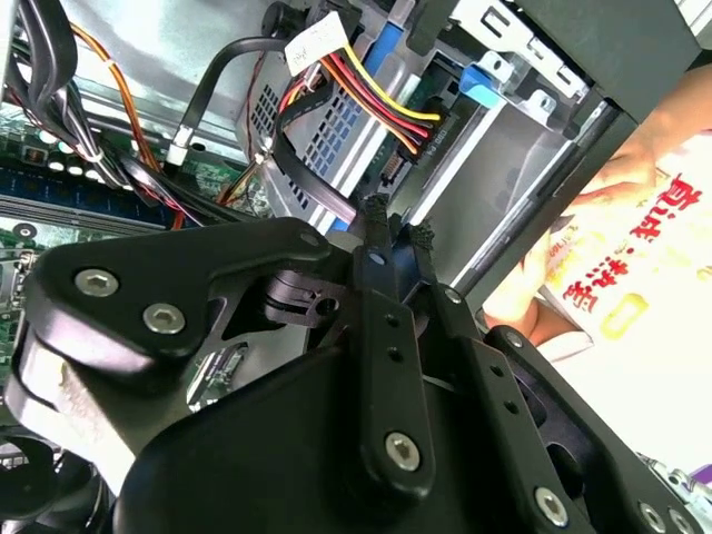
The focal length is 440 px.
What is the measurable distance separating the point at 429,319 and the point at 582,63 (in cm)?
11.6

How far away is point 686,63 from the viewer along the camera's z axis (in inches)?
7.20

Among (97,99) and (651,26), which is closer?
(651,26)

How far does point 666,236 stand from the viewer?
59.9 centimetres

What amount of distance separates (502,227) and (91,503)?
331 millimetres

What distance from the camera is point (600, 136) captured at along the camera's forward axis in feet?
0.631

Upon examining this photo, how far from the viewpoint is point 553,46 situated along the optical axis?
153 mm

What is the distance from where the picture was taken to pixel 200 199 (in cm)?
24.4

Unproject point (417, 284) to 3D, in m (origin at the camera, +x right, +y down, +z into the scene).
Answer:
(0.019, 0.006, 0.134)

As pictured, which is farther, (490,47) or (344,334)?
(490,47)

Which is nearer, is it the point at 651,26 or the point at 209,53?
the point at 651,26

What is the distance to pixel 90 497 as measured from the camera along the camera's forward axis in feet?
1.015

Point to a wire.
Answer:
[302, 179]

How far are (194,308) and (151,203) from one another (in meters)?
0.192

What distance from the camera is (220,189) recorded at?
0.306 m

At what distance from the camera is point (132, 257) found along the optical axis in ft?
0.260

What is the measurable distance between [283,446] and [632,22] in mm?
184

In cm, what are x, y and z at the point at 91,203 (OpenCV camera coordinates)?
(-15.2, -3.6, 25.4)
